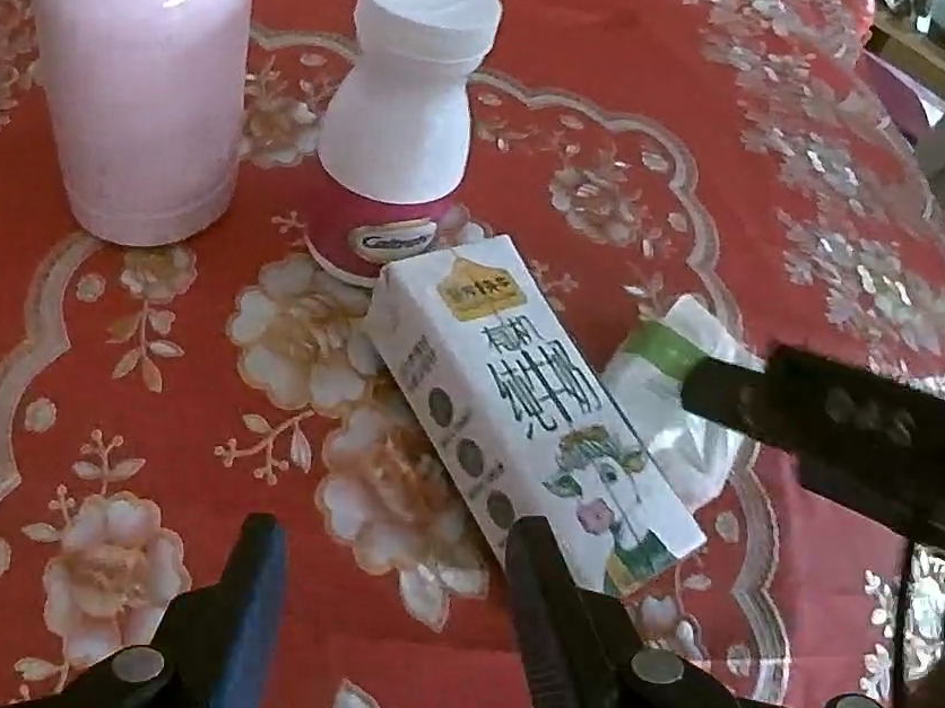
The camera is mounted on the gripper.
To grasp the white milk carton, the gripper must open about 5.1 cm.
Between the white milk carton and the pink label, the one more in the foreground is the white milk carton.
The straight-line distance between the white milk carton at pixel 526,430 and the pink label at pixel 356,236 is 8.5 cm.
